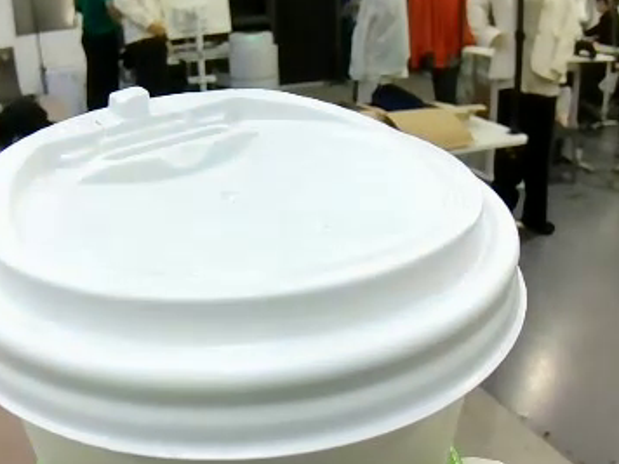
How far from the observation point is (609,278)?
9.957 feet

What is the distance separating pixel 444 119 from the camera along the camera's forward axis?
196.5cm

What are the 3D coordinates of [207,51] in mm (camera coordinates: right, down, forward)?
(-856, -1579, 5316)

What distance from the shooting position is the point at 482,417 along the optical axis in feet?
7.061

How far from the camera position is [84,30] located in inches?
174.57

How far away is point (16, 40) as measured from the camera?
18.419 feet

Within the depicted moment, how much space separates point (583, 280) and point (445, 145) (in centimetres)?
156.5

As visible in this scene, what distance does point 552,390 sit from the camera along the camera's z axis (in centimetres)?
225.7

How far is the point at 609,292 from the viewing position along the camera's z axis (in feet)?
9.531

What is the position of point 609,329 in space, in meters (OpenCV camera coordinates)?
(1.363, 0.420, 2.624)

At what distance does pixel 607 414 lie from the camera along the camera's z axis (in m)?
2.098

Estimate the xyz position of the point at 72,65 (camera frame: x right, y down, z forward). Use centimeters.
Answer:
(-236.3, -171.8, 595.5)

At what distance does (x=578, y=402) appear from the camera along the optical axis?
7.152ft
